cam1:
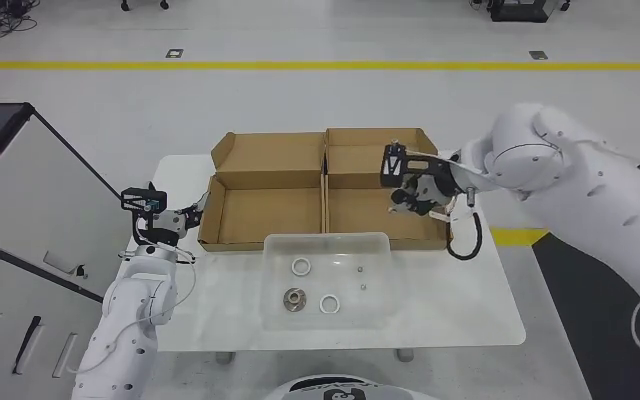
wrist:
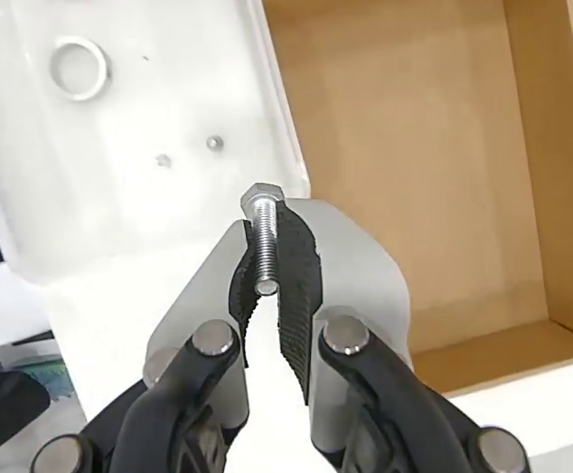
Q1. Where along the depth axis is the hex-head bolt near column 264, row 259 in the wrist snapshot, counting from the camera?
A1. In camera coordinates, the hex-head bolt near column 264, row 259 in the wrist snapshot has a depth of 12.4 centimeters.

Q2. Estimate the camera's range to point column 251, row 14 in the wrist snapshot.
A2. Point column 251, row 14 in the wrist snapshot lies at roughly 25.2 centimeters from the camera.

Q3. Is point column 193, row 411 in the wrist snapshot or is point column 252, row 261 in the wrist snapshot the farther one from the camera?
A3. Of point column 193, row 411 in the wrist snapshot and point column 252, row 261 in the wrist snapshot, the camera is farther from point column 252, row 261 in the wrist snapshot.

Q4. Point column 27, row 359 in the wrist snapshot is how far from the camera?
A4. The distance between the camera and point column 27, row 359 in the wrist snapshot comes out to 101.8 centimeters.

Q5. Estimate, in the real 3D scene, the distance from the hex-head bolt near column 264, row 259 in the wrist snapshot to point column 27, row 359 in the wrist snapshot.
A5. As the crow flies, the hex-head bolt near column 264, row 259 in the wrist snapshot to point column 27, row 359 in the wrist snapshot is 111.2 centimeters.

